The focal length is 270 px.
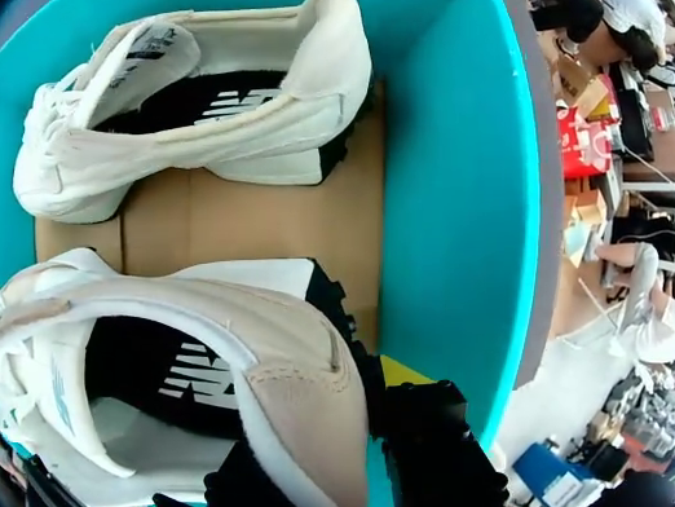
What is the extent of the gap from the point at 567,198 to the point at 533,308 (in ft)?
4.218

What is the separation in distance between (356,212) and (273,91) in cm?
10.3

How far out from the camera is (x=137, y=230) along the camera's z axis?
0.171 m

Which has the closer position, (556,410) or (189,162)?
(189,162)

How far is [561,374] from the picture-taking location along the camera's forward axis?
1.344 m

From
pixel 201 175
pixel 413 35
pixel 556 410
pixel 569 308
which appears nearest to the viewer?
pixel 413 35

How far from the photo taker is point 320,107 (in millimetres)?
101

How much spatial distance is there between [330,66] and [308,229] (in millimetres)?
126

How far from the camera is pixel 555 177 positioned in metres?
0.235

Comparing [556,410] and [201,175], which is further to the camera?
[556,410]

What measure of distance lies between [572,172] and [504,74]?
1.416m

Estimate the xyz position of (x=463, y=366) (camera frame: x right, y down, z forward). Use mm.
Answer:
(52, 48, 100)

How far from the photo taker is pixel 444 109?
111mm

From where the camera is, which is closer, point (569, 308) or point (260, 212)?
point (260, 212)

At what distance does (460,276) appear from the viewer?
0.105m

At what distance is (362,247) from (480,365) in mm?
127

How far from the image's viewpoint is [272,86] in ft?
0.451

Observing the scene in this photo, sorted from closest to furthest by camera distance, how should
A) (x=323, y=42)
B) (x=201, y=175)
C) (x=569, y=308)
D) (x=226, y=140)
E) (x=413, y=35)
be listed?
(x=323, y=42) → (x=226, y=140) → (x=413, y=35) → (x=201, y=175) → (x=569, y=308)

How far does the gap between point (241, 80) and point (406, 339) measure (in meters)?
0.188

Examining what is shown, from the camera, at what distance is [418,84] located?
0.135m

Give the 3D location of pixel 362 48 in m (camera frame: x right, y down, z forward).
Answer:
(0.008, -0.078, 0.083)

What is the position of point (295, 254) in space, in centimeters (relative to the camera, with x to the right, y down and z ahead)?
(-3.0, 0.0, 19.3)

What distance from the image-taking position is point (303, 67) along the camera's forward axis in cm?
7.5
